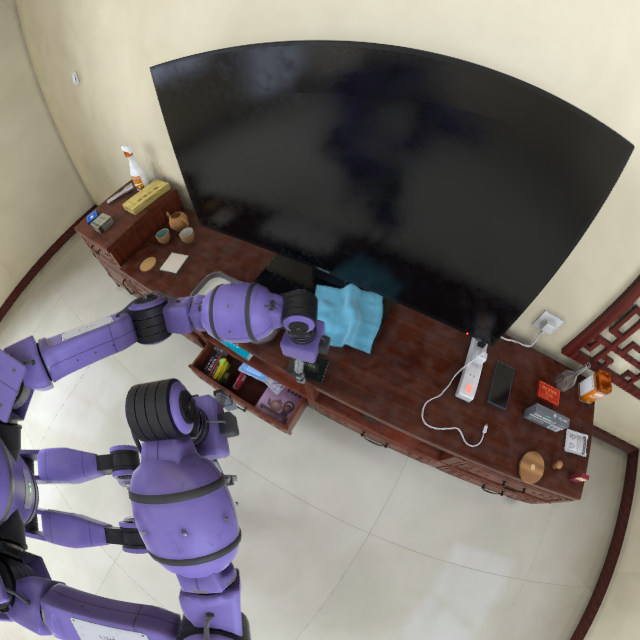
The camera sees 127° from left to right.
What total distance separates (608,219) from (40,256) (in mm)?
3423

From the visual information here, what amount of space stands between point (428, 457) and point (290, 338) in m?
0.60

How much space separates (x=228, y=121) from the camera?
579mm

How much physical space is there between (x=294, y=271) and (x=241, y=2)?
2.925ft

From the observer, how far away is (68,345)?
0.40 m

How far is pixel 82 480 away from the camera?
1.774 ft

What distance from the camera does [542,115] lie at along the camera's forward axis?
0.27 meters

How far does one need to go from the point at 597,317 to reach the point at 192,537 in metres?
1.07

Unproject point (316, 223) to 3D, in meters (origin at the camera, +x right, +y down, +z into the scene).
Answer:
(-0.009, -0.255, 0.736)

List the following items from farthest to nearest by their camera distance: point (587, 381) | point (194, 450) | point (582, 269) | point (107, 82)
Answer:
point (107, 82), point (587, 381), point (582, 269), point (194, 450)

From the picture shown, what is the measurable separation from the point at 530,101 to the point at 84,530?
1.31 meters

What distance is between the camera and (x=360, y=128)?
1.525 ft

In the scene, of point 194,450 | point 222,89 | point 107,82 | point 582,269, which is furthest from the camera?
point 107,82

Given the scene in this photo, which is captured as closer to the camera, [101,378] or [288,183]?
[288,183]

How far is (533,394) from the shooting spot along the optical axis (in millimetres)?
732

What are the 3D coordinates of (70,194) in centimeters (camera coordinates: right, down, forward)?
(-221.6, -111.5, 171.3)

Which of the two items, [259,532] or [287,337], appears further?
[259,532]

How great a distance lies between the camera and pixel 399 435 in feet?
2.76

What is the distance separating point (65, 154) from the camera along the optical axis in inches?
58.03

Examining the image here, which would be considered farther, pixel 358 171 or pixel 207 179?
pixel 207 179

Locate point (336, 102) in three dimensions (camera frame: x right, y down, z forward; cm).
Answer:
(3.1, -41.2, 43.9)

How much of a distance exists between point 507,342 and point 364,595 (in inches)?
41.98

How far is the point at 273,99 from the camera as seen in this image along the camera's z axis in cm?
48.5
